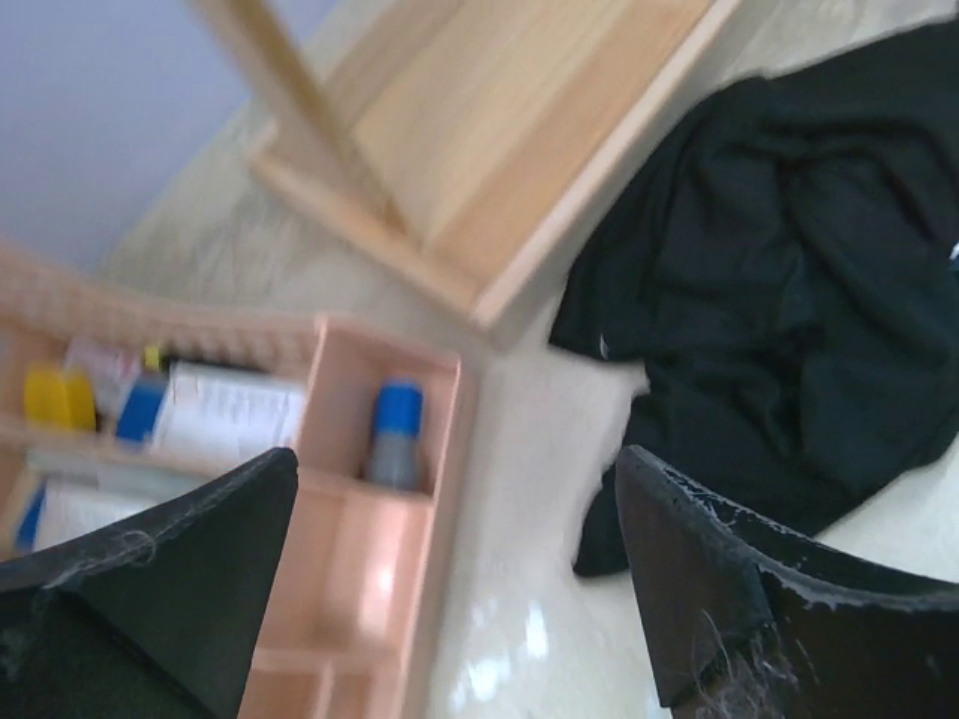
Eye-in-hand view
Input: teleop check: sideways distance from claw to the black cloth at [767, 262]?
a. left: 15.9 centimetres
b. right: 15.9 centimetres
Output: b
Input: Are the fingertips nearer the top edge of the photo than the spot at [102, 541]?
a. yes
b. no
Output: a
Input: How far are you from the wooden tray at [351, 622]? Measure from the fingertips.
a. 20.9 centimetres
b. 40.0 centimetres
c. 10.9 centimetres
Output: a
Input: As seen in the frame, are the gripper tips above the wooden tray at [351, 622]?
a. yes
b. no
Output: a
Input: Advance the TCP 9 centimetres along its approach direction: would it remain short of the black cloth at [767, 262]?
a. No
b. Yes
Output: b
